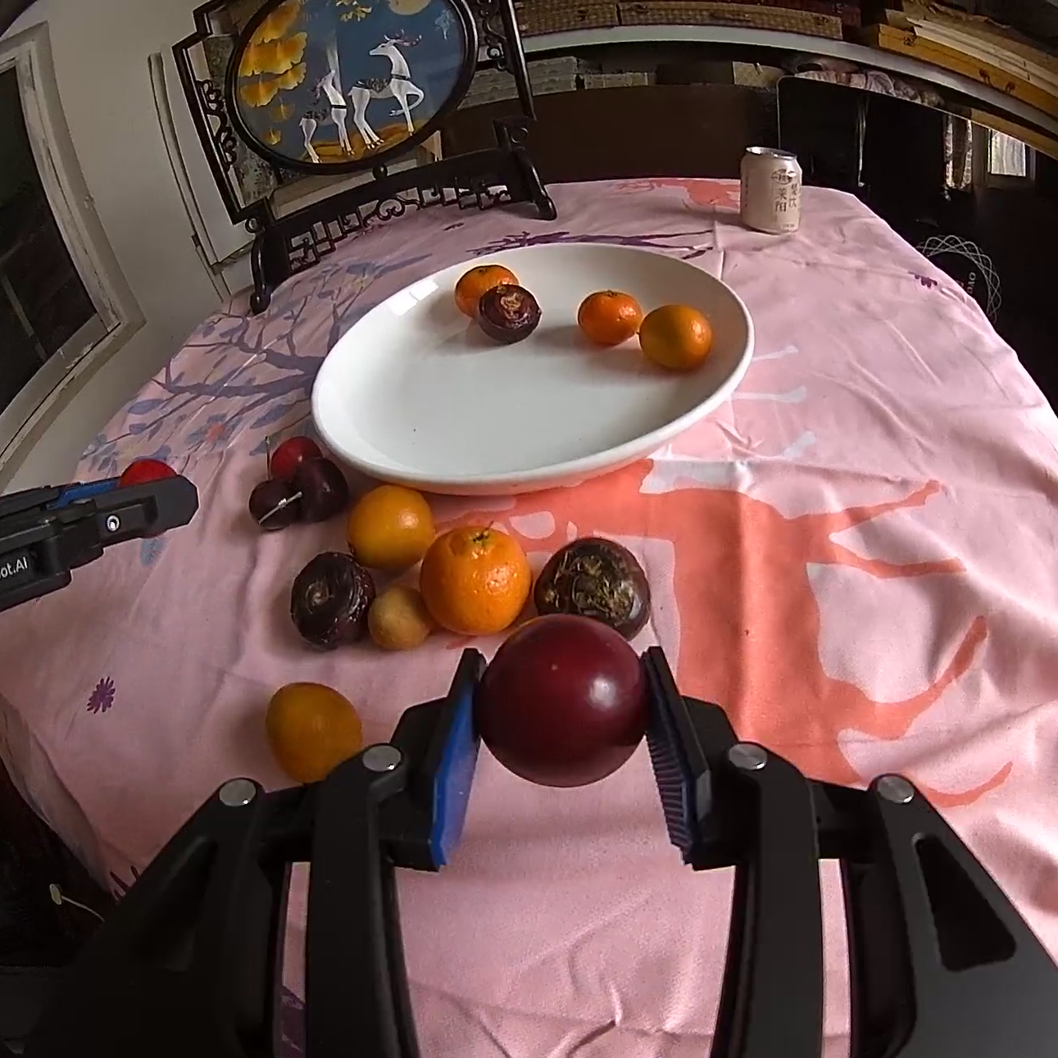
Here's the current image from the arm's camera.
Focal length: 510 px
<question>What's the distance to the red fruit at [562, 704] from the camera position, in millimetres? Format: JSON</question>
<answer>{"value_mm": 96}</answer>
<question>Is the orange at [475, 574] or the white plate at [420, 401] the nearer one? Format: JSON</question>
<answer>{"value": "orange"}</answer>
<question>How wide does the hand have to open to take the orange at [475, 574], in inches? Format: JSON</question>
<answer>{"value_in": 1.5}</answer>
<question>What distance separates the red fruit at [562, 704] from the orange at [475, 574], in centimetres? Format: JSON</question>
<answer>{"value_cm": 8.0}</answer>
